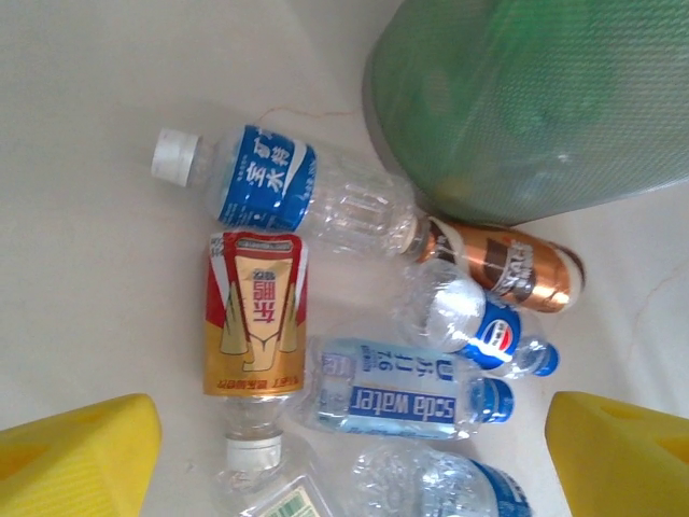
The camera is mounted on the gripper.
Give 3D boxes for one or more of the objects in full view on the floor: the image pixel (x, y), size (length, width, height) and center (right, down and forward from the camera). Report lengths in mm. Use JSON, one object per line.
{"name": "bottle with gold label", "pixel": [255, 316], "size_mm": [112, 54, 57], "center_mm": [-56, 46, 251]}
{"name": "clear plastic bottle", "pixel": [253, 177], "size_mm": [162, 57, 64], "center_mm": [-36, -38, 274]}
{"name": "soda water bottle", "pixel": [441, 308], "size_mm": [151, 58, 62], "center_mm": [101, 58, 319]}

